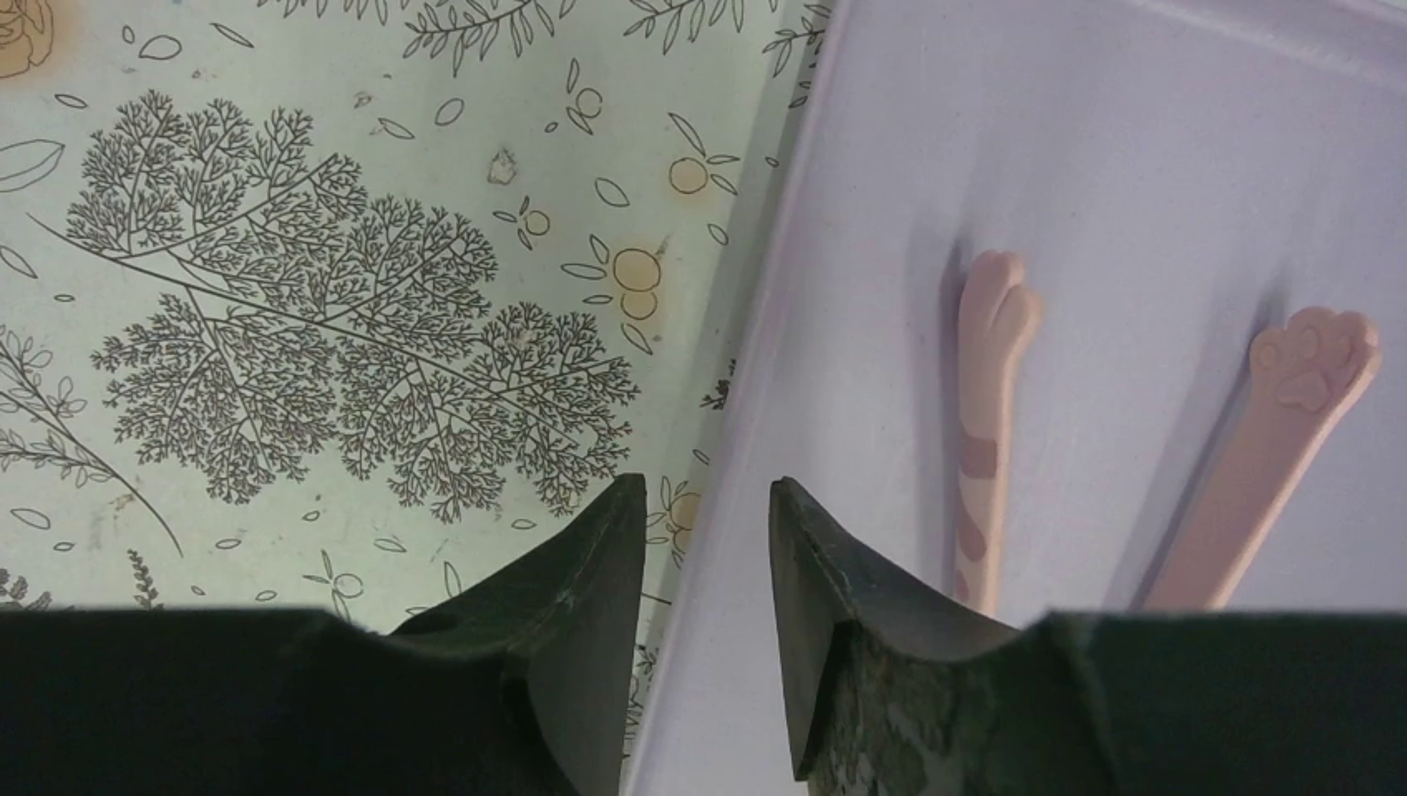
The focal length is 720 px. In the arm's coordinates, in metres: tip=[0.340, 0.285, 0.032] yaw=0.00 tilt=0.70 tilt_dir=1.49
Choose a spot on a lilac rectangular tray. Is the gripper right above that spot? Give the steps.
Lilac rectangular tray: at (1155, 141)
Where the gripper would land: (701, 462)
Gap right in the picture ≈ 0.107 m
Gap up in the picture ≈ 0.075 m
Picture right, in the arm's axes = (cos(yaw), sin(yaw)) = (cos(0.00), sin(0.00)) = (1.000, 0.000)
Picture up, in the arm's axes = (-sin(yaw), cos(yaw)) = (0.000, 1.000)
Move = gap right · picture right + gap up · picture up = 0.107 · (1.000, 0.000) + 0.075 · (0.000, 1.000) = (0.107, 0.075) m
Target = tip + move = (0.340, 0.285) + (0.107, 0.075) = (0.447, 0.360) m
Distance to move = √(0.107² + 0.075²) = 0.131 m
Lined up (within 0.02 m)? 0.131 ≥ 0.02, so no
